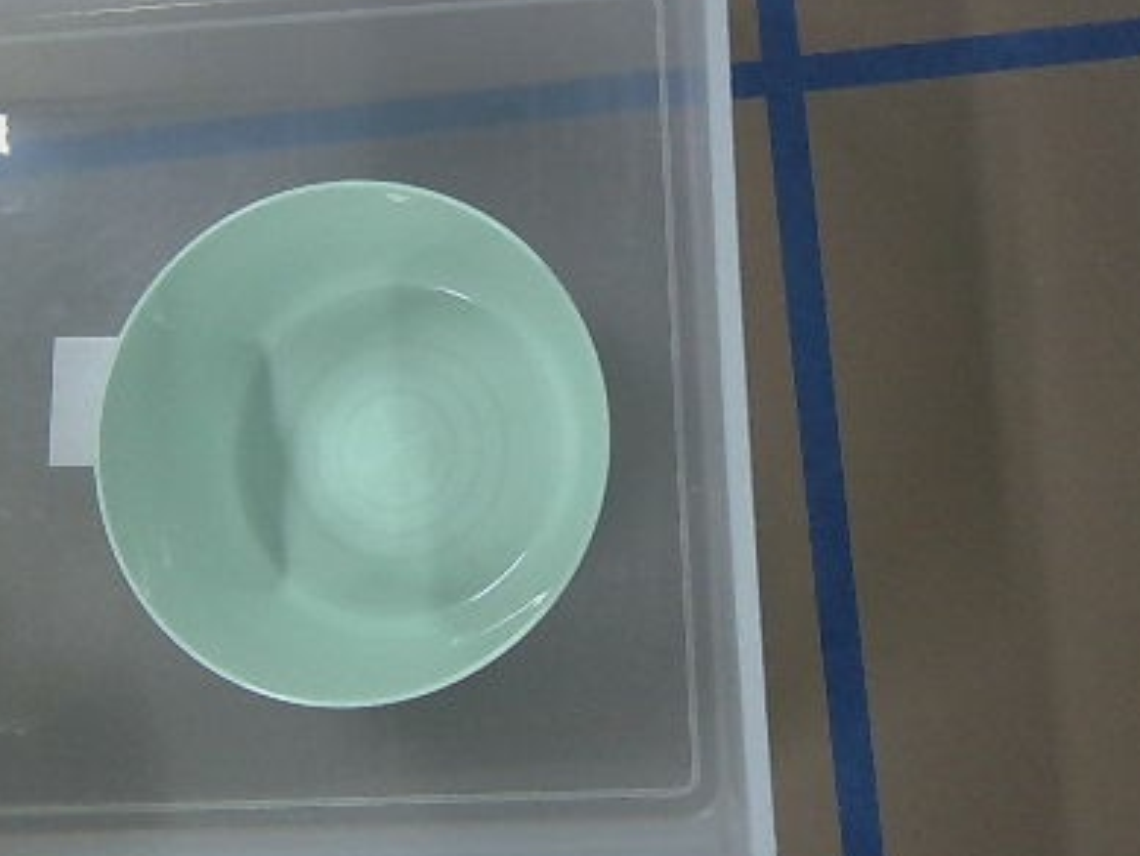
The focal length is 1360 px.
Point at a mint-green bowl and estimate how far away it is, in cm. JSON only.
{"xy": [350, 470], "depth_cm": 35.2}
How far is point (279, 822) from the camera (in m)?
0.34
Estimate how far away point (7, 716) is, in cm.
35.4
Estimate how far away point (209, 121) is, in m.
0.36
